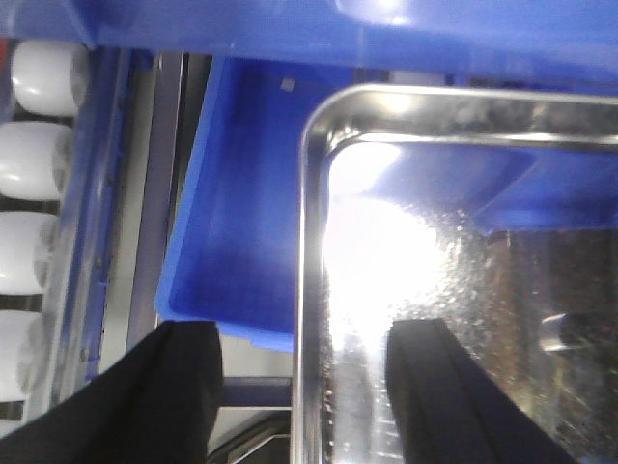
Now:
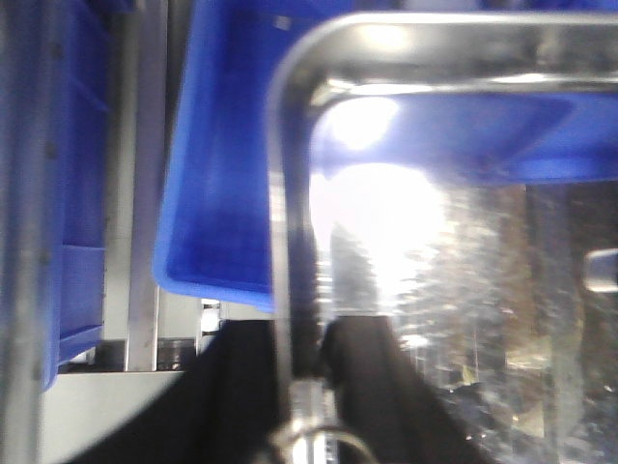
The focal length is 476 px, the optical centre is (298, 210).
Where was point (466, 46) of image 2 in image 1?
[440, 111]
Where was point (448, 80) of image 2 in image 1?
[427, 135]
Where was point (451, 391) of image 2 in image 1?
hidden
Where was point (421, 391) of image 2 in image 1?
on the gripper
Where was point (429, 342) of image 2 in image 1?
hidden
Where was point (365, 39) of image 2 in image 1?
[365, 102]
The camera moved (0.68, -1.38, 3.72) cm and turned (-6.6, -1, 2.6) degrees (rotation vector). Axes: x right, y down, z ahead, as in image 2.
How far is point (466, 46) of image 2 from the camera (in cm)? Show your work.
In image 1: (440, 111)
Lens distortion: small
Corrected for the turn = (440, 111) rotated by (6.6, 1, -2.6) degrees = (448, 45)
Parallax in x = 448 - 466 = -18 px
Pixels from centre = 448 - 298 = 150 px
Depth = (focal length * move right - pixels from centre * move ahead) / parallax = (476 * 0.68 - 150 * 3.72) / (-18) = (323.68 - 558) / (-18) = -234.32 / (-18) = 13.0 cm
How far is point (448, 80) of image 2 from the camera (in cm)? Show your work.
In image 1: (427, 135)
Lens distortion: small
Corrected for the turn = (427, 135) rotated by (6.6, 1, -2.6) degrees = (435, 71)
Parallax in x = 435 - 448 = -13 px
Pixels from centre = 435 - 298 = 137 px
Depth = (focal length * move right - pixels from centre * move ahead) / parallax = (476 * 0.68 - 137 * 3.72) / (-13) = (323.68 - 509.64) / (-13) = -185.96 / (-13) = 14.3 cm
